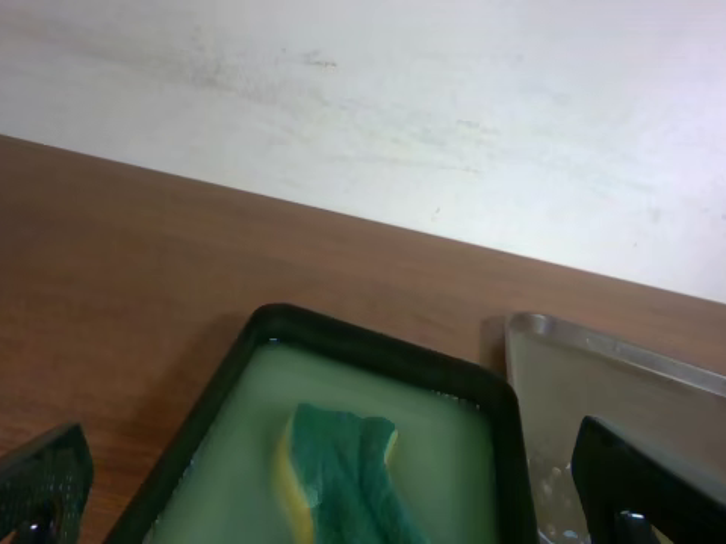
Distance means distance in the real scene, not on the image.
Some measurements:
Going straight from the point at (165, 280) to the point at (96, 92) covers 300 mm.
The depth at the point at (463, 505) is 292 mm.
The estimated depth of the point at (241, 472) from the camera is 270 mm.
